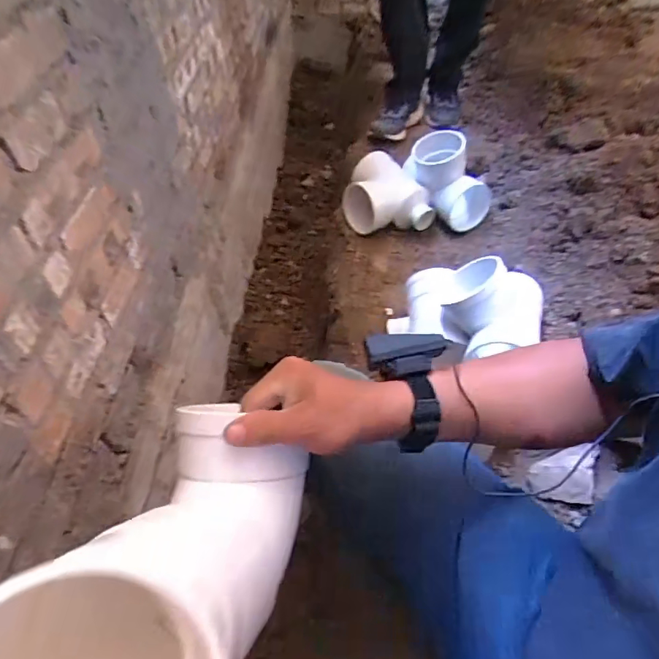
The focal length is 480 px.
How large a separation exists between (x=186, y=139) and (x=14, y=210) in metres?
0.565

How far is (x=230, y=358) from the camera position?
125.2 cm

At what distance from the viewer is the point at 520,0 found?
233.3 centimetres

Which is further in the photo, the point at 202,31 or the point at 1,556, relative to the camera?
the point at 202,31

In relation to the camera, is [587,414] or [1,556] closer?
[587,414]

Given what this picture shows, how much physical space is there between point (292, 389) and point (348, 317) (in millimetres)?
604

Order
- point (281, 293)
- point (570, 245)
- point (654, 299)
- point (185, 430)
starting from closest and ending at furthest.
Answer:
point (185, 430)
point (654, 299)
point (570, 245)
point (281, 293)

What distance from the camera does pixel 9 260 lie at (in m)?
0.488

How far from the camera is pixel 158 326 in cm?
83.2

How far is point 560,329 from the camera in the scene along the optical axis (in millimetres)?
898

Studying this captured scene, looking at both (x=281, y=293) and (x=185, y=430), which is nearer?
(x=185, y=430)

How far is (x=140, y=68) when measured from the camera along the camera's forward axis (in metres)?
0.760

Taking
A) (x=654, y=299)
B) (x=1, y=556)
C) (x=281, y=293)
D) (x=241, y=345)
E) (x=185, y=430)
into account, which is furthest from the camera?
(x=281, y=293)

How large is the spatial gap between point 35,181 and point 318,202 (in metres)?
1.165

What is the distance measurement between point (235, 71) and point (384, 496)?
128.9 cm

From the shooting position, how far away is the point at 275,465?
386mm

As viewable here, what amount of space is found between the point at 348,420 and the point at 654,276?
72.7cm

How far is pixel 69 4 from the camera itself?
578 mm

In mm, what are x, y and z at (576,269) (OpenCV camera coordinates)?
(480, -117, 939)

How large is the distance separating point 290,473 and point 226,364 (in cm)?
82.1

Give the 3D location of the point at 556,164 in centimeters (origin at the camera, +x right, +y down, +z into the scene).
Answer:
(52.0, -37.8, 111.0)

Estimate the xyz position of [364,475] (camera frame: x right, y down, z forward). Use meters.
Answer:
(0.038, 0.157, 0.521)

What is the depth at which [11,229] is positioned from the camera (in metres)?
0.489
